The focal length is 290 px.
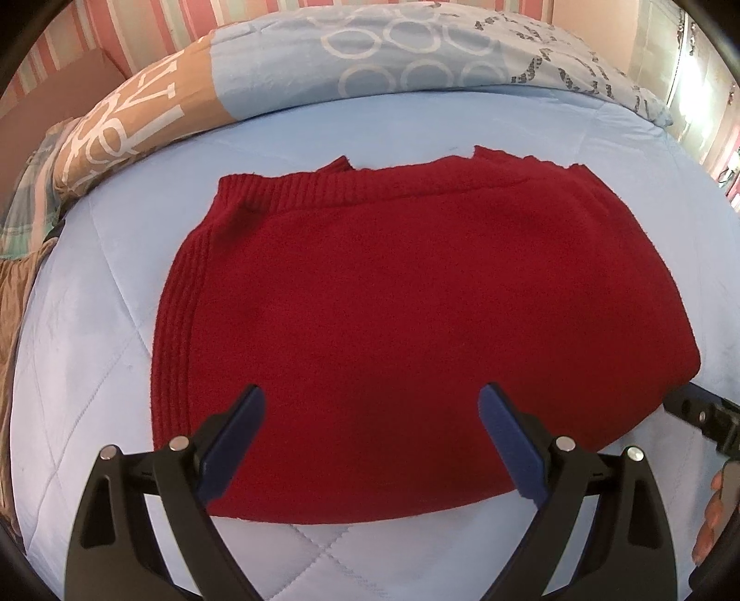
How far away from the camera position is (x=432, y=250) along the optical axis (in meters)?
0.18

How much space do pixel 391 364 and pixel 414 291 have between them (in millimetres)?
45

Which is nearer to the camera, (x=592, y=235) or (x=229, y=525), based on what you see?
(x=229, y=525)

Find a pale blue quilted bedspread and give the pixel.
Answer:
(114, 332)

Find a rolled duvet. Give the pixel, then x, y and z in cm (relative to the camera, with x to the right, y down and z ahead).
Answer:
(371,60), at (0.2, -37.1, 31.8)

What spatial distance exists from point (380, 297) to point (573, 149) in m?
0.37

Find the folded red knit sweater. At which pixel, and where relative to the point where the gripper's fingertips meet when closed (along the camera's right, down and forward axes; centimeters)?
(385, 324), offset (0.9, -2.3, 2.8)

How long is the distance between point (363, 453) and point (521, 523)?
0.361 feet

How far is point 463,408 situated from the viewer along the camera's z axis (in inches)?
5.11

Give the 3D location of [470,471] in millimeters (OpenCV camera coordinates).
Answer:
(48, 81, 114)

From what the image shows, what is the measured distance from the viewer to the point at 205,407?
136mm

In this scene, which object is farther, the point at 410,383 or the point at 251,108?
the point at 251,108

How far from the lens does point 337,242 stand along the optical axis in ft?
0.63

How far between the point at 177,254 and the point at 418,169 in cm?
20.6

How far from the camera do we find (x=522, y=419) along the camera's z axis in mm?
78

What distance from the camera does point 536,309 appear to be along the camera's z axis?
0.15 metres

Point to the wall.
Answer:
(152, 33)

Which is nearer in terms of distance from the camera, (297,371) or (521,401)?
(521,401)

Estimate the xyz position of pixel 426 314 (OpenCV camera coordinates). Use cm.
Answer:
(3.1, 0.6, 15.8)

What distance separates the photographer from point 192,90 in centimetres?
30.1

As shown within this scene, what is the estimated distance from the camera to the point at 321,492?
0.12m
